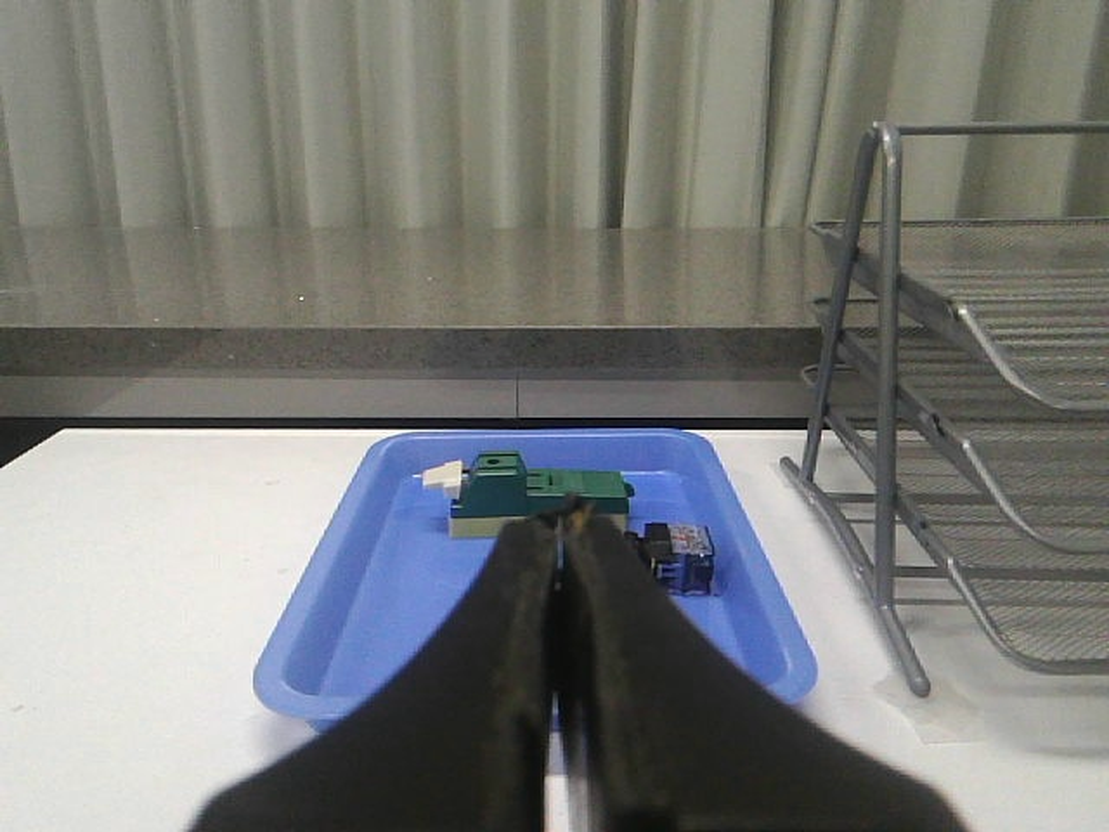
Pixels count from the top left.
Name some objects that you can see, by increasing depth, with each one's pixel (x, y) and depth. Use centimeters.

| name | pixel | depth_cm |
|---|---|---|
| blue tray | [387, 569] | 52.8 |
| beige curtain | [207, 113] | 124.8 |

